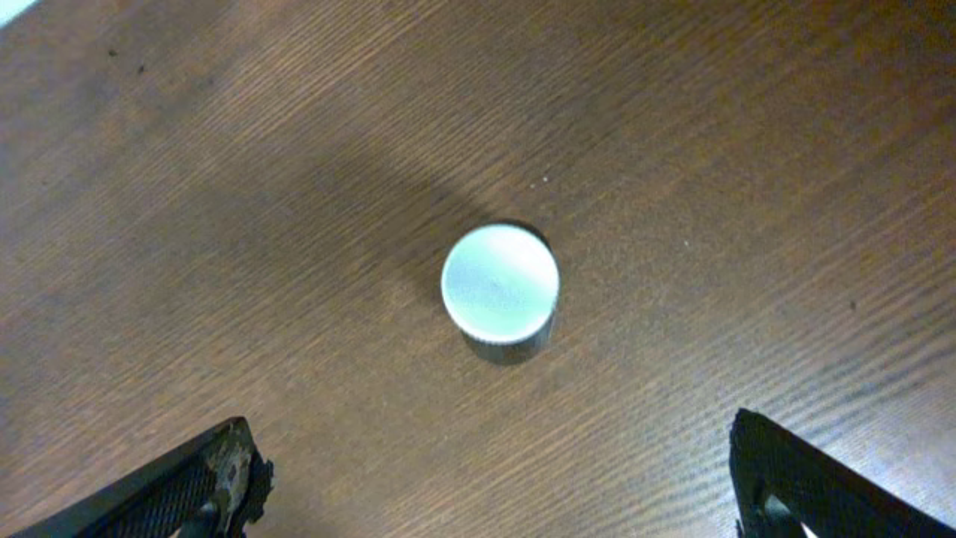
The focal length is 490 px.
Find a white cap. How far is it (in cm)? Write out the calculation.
Location: (499, 274)
Edges: (499, 224), (499, 344)
Span in pixels = 344 - 224 = 120 px
Actual span ~ 3.0 cm
Depth = focal length * actual span / span in pixels = 490 * 3.0 / 120 = 12.2 cm
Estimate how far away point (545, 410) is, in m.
0.22
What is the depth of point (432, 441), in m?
0.23
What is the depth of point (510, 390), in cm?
22.5
